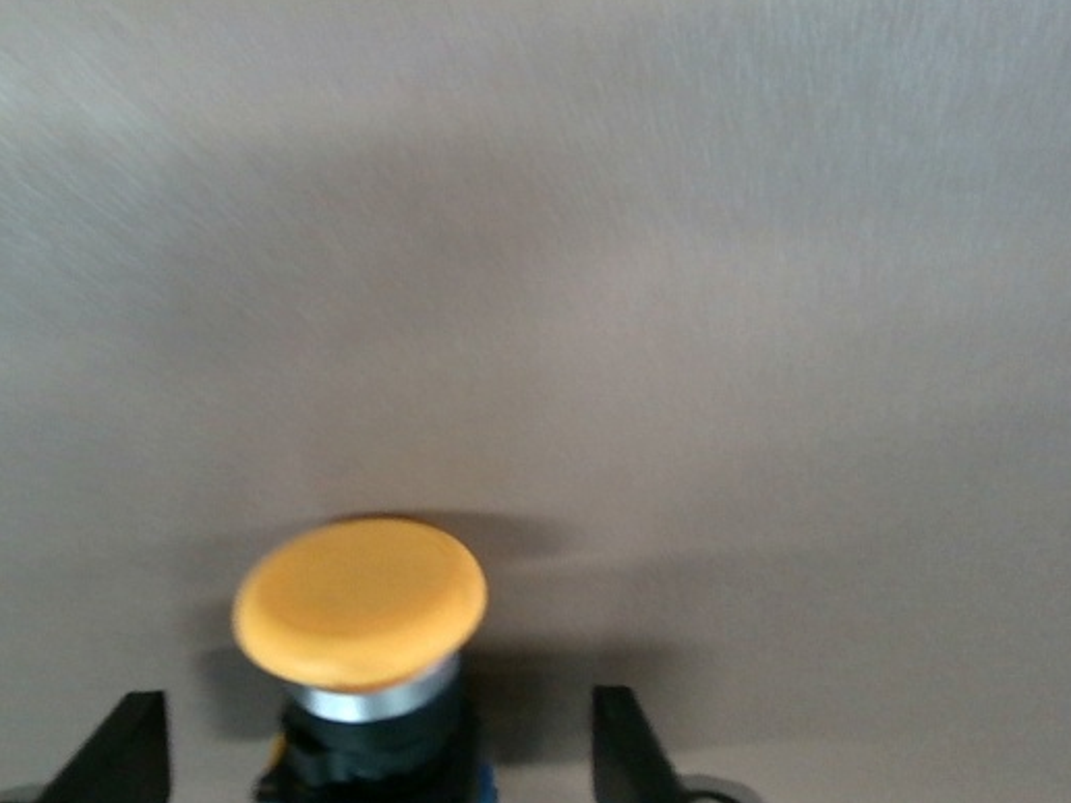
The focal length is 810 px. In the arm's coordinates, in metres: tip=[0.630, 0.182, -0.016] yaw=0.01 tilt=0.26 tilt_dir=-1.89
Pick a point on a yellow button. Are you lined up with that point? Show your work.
Yellow button: at (361, 607)
Where the gripper would land: (382, 713)
Error right in the image ~ 0.002 m
Error up in the image ~ 0.043 m
Image right, in the arm's axes = (cos(yaw), sin(yaw)) = (cos(0.01), sin(0.01)) = (1.000, 0.010)
Image up, in the arm's axes = (-sin(yaw), cos(yaw)) = (-0.010, 1.000)
Move = error right * image right + error up * image up = 0.002 * (1.000, 0.010) + 0.043 * (-0.010, 1.000) = (0.002, 0.043) m
New position = tip + move = (0.630, 0.182) + (0.002, 0.043) = (0.632, 0.225) m
Length of the move = sqrt(0.002**2 + 0.043**2) = 0.043 m
Lined up (within 0.02 m)? 0.043 >= 0.02, so no
